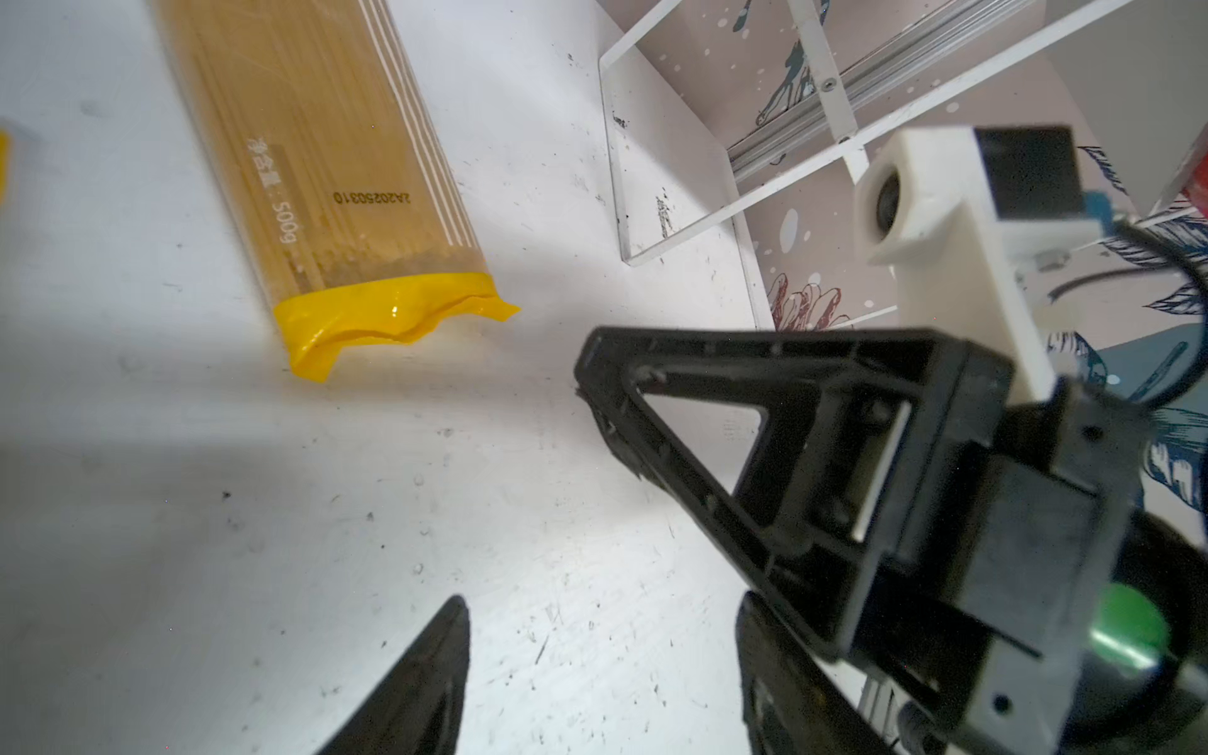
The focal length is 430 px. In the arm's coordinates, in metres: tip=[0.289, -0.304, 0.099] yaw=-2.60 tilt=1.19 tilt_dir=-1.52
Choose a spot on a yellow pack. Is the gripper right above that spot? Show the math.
Yellow pack: pixel (296, 74)
Where the gripper would land: (400, 615)
Offset right in the image: about -0.084 m
Offset up in the image: about 0.149 m
Image right, in the arm's axes = (cos(yaw), sin(yaw)) = (cos(-2.60), sin(-2.60)) = (-0.857, -0.516)
Image up, in the arm's axes = (-sin(yaw), cos(yaw)) = (0.516, -0.857)
Move = offset right * image right + offset up * image up = -0.084 * (-0.857, -0.516) + 0.149 * (0.516, -0.857) = (0.149, -0.084) m
Goal = tip + move = (0.289, -0.304) + (0.149, -0.084) = (0.438, -0.388) m
Length of the move = sqrt(0.149^2 + (-0.084)^2) = 0.171 m
Lined up (within 0.02 m)? 0.171 >= 0.02, so no
